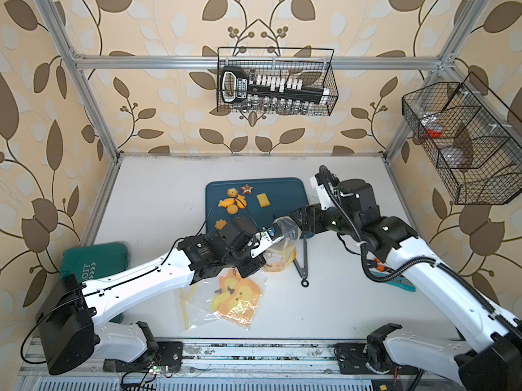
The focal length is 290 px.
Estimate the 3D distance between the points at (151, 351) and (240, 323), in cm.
25.5
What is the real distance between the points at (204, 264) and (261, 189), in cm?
60.2
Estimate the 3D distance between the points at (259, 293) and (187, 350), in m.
0.247
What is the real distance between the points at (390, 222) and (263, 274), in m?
0.450
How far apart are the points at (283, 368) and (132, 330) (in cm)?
40.2
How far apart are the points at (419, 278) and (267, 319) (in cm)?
45.3
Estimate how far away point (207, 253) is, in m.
0.556
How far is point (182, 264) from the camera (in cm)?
52.6
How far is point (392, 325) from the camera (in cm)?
68.0
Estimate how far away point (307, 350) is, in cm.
76.9
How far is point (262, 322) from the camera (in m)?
0.813
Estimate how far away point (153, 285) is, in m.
0.474
